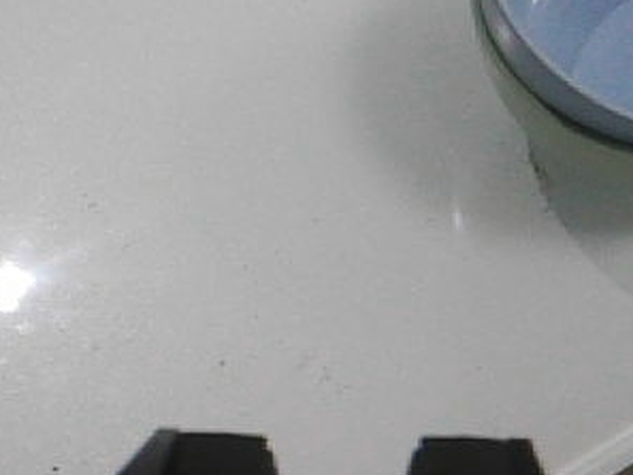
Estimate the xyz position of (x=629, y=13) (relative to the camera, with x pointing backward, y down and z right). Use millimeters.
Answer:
(-382, -81, 114)

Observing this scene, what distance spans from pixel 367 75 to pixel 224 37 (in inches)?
2.31

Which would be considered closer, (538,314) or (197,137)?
(538,314)

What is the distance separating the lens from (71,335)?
1.170ft

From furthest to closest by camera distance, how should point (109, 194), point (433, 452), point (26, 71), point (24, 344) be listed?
point (26, 71), point (109, 194), point (24, 344), point (433, 452)

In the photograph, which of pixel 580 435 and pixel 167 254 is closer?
pixel 580 435

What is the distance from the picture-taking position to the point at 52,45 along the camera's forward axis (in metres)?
0.41

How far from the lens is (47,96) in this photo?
0.40 metres

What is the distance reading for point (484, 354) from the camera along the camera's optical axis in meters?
0.34

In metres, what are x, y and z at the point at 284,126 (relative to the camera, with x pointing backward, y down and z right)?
(-0.390, -0.041, -0.012)

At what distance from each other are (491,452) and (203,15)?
13.03 inches

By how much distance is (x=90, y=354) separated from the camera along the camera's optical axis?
0.35 m

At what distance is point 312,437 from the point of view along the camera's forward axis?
33.4cm

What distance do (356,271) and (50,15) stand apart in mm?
166

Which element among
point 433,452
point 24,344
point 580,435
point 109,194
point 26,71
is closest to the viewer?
point 433,452

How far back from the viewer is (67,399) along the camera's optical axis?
0.35 m

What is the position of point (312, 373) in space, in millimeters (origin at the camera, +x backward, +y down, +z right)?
(-344, 45, -1)

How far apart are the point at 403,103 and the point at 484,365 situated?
0.11m

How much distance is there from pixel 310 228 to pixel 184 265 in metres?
0.05

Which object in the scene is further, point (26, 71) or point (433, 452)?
point (26, 71)

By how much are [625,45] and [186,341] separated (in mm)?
188

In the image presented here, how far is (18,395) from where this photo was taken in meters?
0.35

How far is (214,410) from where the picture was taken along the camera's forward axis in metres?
0.34
